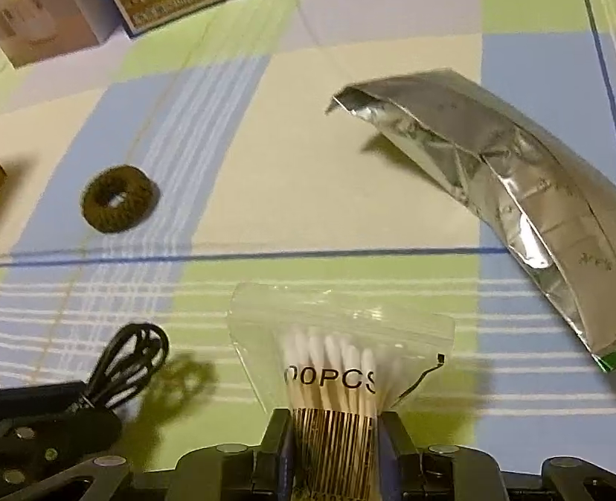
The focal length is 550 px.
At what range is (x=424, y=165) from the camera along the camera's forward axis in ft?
0.851

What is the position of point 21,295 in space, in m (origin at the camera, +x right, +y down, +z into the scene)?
(-0.177, 0.025, 0.311)

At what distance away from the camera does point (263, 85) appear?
361 millimetres

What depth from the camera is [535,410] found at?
19.0cm

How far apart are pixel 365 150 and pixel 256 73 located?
4.78 inches

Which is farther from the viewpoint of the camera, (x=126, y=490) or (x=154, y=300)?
(x=154, y=300)

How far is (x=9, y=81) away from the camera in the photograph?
1.684 feet

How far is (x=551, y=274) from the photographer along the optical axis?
178 mm

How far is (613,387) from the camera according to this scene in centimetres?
18.5

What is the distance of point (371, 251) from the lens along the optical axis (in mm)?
256

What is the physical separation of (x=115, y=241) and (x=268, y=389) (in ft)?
0.626

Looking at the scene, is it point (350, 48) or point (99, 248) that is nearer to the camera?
point (99, 248)

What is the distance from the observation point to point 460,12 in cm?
35.5

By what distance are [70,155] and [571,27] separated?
36.2cm

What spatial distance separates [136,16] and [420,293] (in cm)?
37.3

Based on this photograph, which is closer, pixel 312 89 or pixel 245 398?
pixel 245 398

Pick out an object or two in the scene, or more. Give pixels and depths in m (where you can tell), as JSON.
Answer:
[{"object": "crumpled silver foil pouch", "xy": [528, 217], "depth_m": 0.183}, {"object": "cable", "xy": [132, 353]}, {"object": "brown braided ring", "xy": [120, 199]}]

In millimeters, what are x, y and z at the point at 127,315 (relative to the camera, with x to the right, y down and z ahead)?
(-94, 32, 277)
